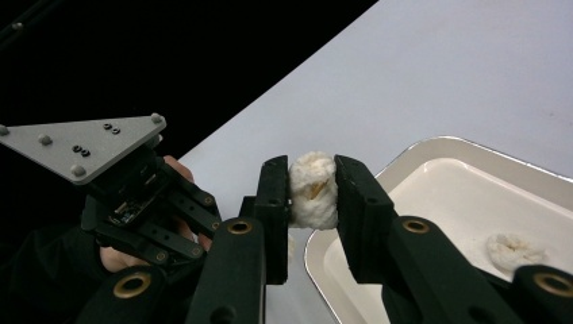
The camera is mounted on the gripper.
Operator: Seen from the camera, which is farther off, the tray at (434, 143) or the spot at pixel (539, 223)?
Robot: tray at (434, 143)
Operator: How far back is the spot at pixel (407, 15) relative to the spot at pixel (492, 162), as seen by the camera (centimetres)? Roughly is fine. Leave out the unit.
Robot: 24
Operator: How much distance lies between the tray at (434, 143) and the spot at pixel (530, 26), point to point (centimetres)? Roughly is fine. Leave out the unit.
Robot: 18
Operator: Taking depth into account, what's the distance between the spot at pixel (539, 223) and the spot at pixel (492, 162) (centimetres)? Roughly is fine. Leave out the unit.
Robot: 5
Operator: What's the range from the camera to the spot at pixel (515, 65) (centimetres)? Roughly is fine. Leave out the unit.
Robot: 26
